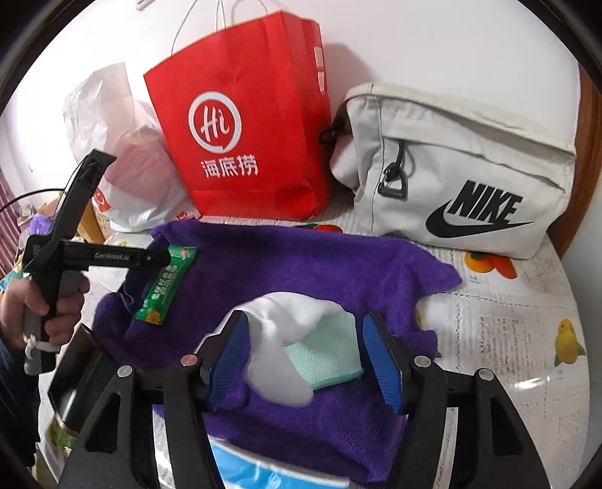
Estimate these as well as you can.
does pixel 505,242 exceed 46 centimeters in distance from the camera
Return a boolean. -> false
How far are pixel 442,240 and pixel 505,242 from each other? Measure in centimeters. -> 8.9 centimeters
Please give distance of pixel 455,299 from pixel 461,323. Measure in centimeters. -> 2.9 centimeters
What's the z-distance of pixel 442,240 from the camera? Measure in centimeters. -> 23.7 centimeters
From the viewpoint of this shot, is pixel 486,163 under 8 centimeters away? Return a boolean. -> false
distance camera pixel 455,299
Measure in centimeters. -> 20.6 centimeters
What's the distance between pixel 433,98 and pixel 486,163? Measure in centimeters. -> 8.6 centimeters
